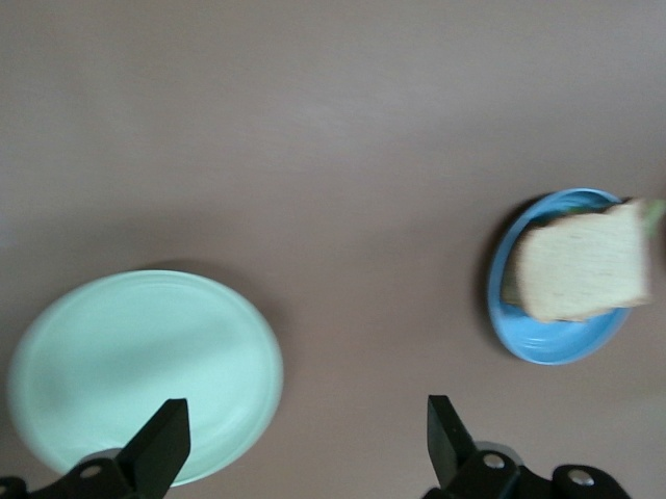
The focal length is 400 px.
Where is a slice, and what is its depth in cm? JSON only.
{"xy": [577, 267], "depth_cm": 41.0}
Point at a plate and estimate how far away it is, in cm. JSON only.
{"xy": [135, 340], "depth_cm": 33.9}
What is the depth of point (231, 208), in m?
0.346
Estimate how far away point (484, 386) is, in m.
0.464
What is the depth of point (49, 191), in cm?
30.6
